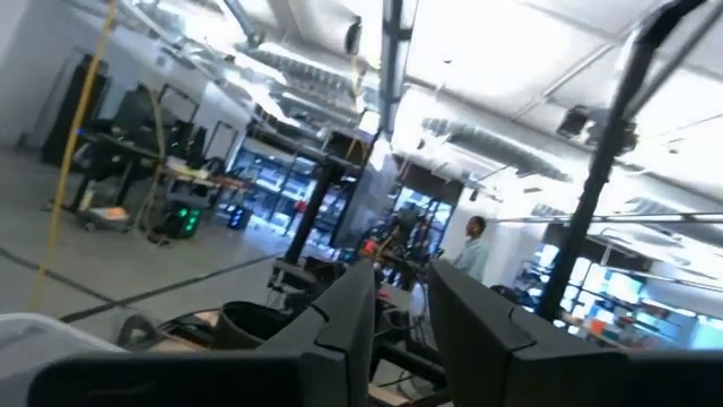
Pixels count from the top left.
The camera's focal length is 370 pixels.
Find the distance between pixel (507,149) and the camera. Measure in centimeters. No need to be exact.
~450 cm
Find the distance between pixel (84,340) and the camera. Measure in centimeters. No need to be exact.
~40 cm
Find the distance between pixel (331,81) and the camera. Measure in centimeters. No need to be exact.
~484 cm
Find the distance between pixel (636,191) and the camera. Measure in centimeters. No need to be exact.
~409 cm
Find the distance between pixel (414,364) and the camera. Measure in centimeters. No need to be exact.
~109 cm
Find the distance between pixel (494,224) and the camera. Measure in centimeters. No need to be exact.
~507 cm
